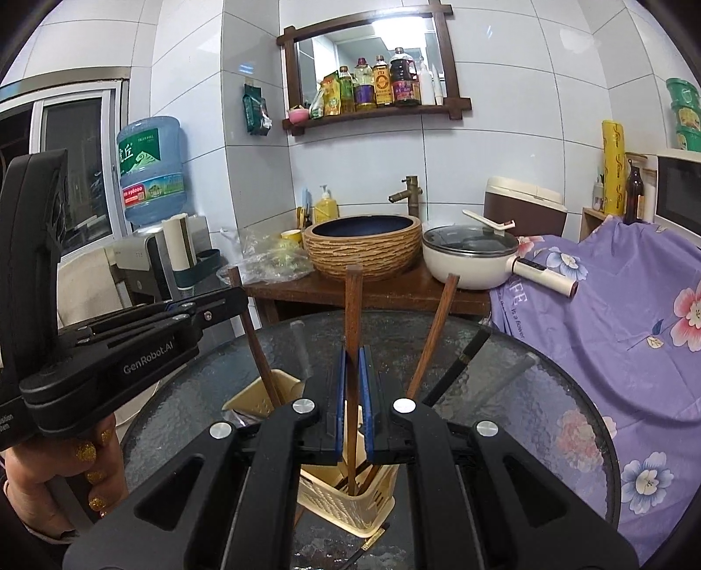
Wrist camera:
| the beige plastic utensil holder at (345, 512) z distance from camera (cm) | 15.3 |
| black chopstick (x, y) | (460, 364) |
